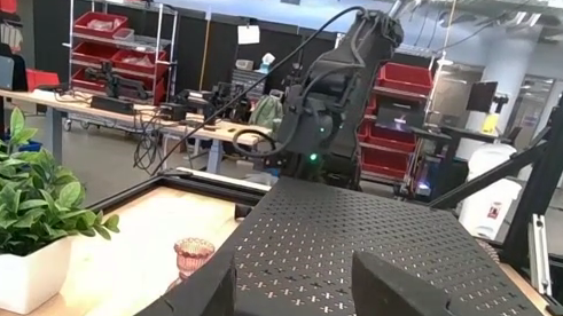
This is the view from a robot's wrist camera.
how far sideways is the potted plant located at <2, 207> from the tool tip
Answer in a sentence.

That's 205 mm left.

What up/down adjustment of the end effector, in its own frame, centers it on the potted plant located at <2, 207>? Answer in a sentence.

It's 40 mm down.

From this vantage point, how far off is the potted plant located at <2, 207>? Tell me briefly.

Around 276 mm.

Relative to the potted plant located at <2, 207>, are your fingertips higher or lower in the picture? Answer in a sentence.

In the picture, the fingertips appear lower than the potted plant located at <2, 207>.

